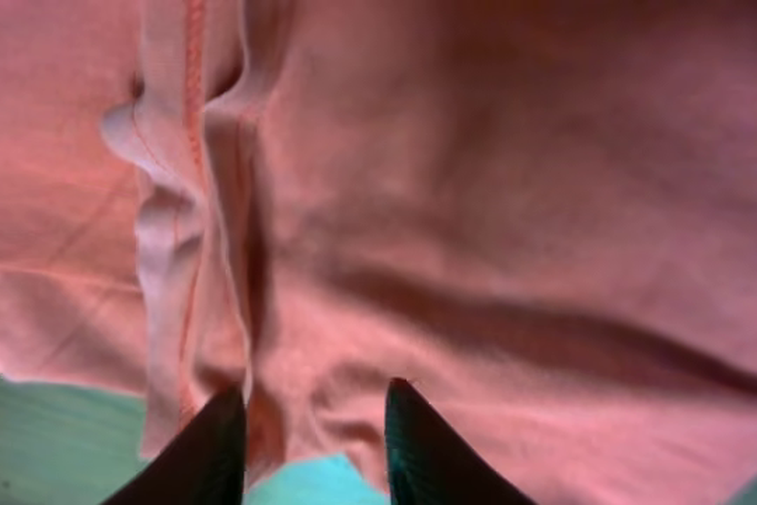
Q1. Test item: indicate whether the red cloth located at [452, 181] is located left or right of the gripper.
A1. right

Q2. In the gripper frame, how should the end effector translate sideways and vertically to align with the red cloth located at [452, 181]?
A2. right: 38 mm, up: 36 mm

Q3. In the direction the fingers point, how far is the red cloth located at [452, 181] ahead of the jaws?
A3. ~51 mm

